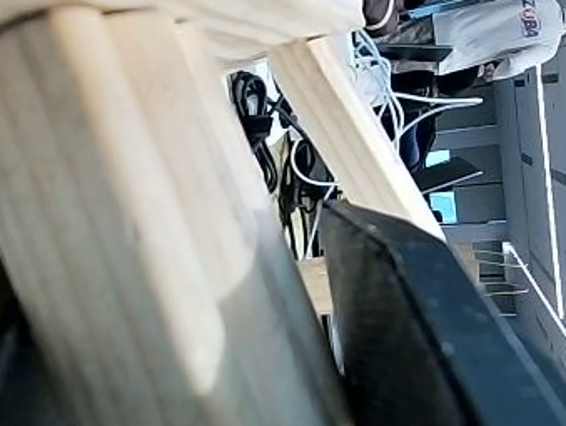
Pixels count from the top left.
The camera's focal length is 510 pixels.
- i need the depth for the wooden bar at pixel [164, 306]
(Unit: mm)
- 57 mm
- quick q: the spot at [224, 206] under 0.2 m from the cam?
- yep
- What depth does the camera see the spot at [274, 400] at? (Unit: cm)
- 6 cm
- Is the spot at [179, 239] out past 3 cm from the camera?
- yep
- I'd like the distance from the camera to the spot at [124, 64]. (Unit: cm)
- 6 cm
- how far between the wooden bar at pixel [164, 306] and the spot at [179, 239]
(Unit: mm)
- 8 mm
